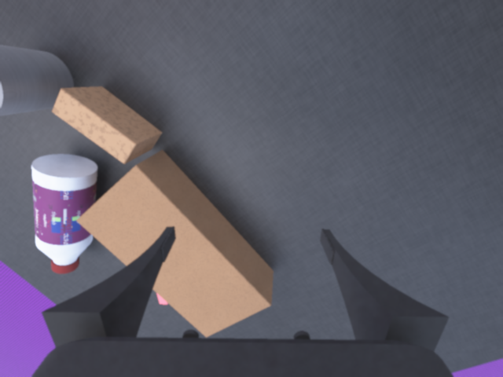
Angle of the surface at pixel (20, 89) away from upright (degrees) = 1°
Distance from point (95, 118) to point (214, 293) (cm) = 21 cm
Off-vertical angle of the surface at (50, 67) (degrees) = 2°
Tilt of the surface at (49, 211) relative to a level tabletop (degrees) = 10°
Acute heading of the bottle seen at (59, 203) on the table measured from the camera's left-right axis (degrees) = 72°
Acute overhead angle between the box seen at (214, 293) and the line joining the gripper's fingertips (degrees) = 50°
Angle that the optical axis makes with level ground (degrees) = 66°
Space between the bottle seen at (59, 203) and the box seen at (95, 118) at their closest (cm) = 5 cm
